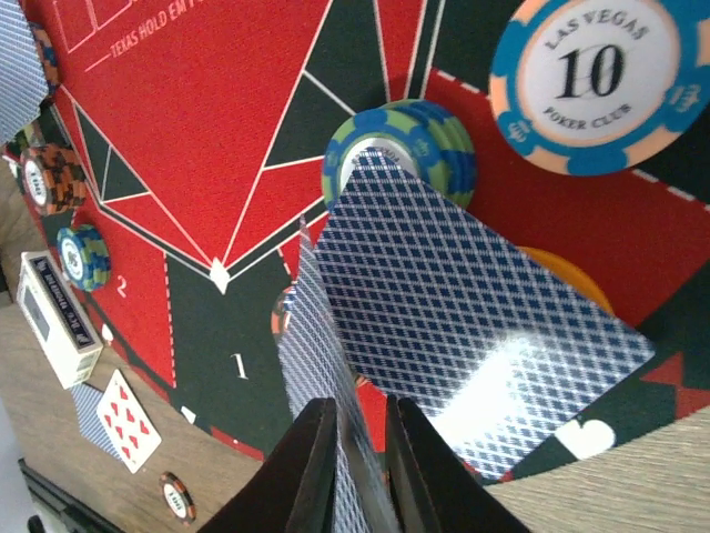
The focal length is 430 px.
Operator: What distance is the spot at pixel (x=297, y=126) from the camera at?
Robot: approx. 0.148 meters
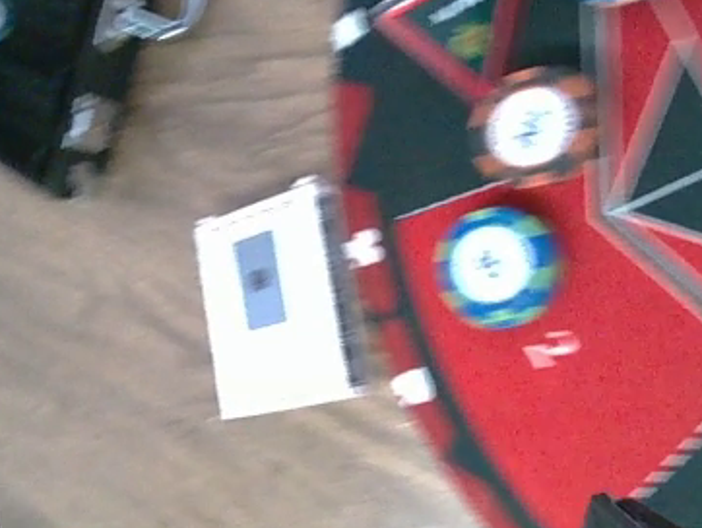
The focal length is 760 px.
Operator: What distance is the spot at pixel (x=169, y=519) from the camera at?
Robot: approx. 0.372 meters
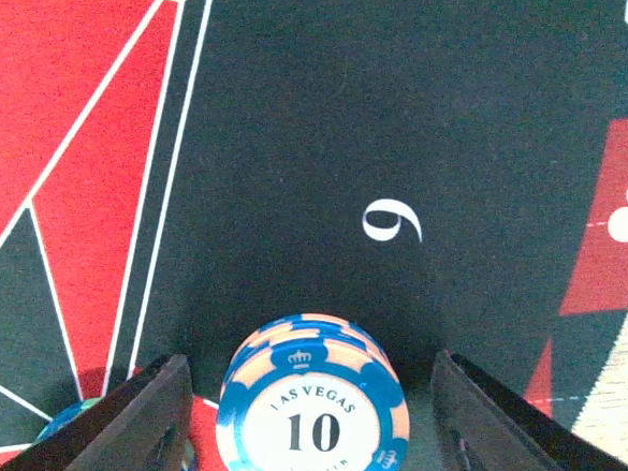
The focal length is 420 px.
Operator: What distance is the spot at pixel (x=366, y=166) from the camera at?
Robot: approx. 0.088 meters
